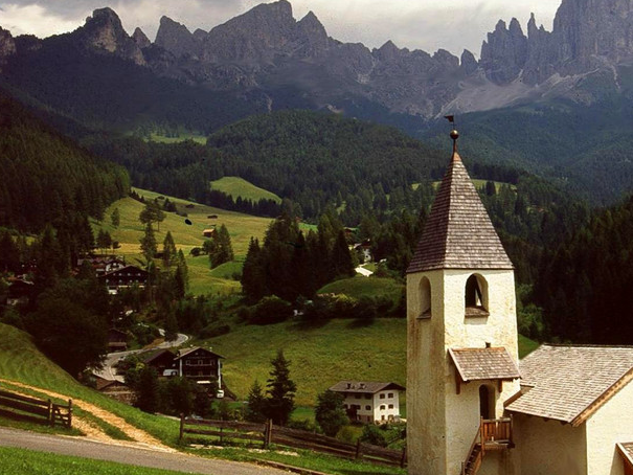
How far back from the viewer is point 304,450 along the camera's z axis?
3301cm

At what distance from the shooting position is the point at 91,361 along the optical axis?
2392 inches

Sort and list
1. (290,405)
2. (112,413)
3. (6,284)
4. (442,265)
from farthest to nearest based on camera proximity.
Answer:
(6,284)
(290,405)
(112,413)
(442,265)

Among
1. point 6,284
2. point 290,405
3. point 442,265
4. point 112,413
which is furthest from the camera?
point 6,284

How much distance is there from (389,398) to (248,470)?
4821cm

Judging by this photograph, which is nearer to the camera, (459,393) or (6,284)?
(459,393)

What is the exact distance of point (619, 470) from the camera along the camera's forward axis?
2137 centimetres

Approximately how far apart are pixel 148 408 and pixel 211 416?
508 cm

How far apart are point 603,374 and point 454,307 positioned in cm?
512

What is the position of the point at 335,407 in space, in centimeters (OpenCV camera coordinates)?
(153, 1350, 6204)

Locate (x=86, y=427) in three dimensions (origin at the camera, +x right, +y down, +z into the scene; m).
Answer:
(-9.43, 7.81, 32.68)

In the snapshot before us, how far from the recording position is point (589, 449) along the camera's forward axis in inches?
830

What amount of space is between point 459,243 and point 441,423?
591 centimetres

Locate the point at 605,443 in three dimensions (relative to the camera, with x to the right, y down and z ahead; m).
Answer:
(8.01, 5.70, 21.26)

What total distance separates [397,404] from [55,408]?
46.2m

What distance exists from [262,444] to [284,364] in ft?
101

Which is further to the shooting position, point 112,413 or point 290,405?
point 290,405

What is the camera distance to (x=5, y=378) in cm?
4177

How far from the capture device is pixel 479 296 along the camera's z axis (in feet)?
87.0

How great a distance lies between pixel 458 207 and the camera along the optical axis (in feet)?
87.5

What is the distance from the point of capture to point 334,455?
1292 inches

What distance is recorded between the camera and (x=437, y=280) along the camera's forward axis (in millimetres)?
25557

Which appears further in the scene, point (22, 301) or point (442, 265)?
point (22, 301)
